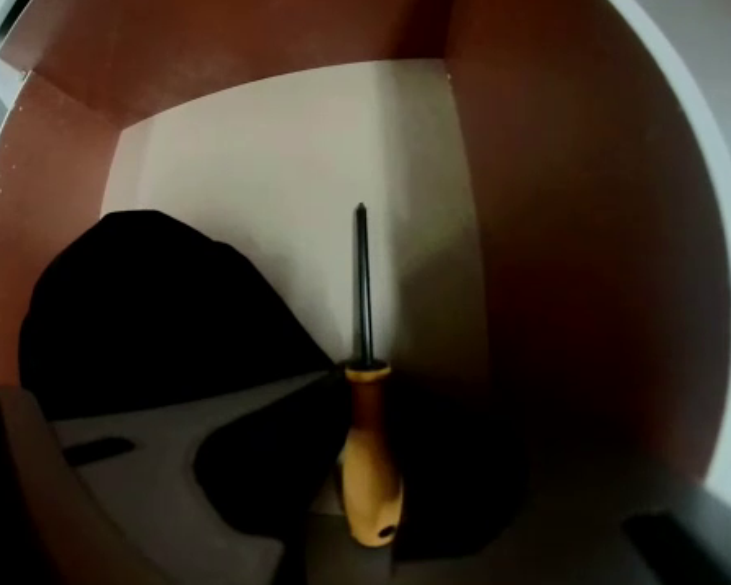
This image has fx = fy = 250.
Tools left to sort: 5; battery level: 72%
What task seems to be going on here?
The gripper seems to be picking up or putting down a screwdriver in a drawer or box.
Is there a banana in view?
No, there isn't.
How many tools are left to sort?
There are 5 tools left to sort.
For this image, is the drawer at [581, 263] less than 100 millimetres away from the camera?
Yes
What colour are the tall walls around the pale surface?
The walls are reddish brown.
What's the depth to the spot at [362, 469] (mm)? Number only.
114
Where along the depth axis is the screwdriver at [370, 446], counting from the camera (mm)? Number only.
113
